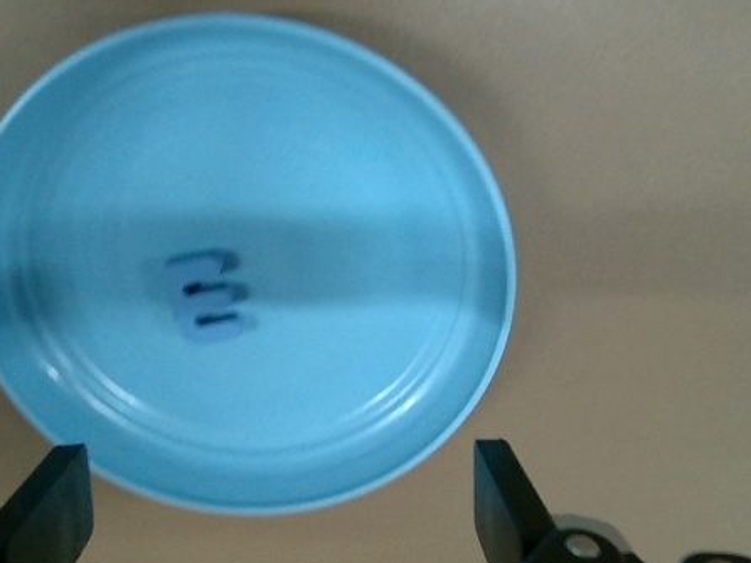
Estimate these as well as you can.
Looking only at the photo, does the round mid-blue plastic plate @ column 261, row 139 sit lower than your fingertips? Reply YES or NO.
NO
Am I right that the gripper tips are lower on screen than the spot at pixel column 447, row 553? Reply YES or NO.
NO
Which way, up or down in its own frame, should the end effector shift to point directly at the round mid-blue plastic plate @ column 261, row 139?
up
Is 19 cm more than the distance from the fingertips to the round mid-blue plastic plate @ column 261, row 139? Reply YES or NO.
YES
